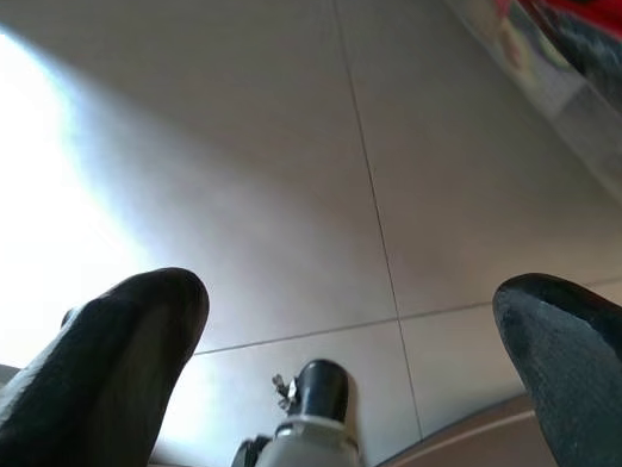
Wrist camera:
<question>What distance separates point (404, 332) from the camera? Answer in cm. Digits only.</question>
<answer>61.6</answer>
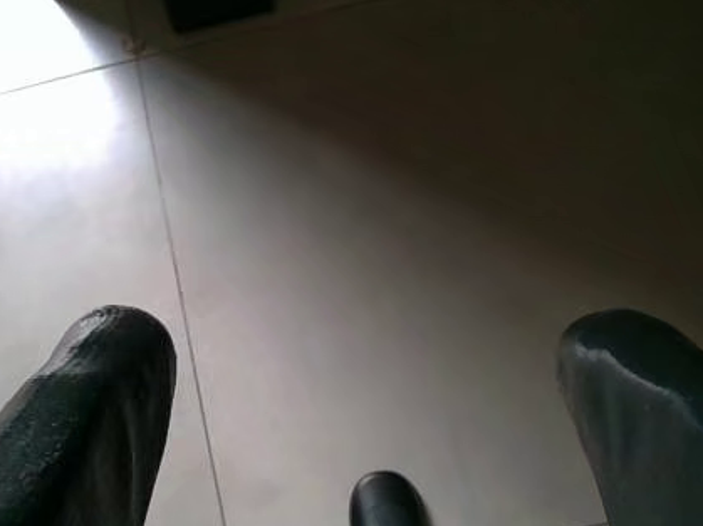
<question>What distance separates point (171, 126) from the camera? Answer in cm. Digits only.</question>
<answer>73.6</answer>
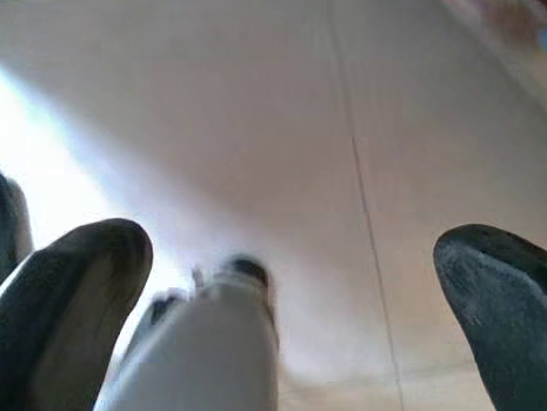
<question>What distance separates point (311, 44) from the camera? Answer in cm. Digits only.</question>
<answer>63.3</answer>
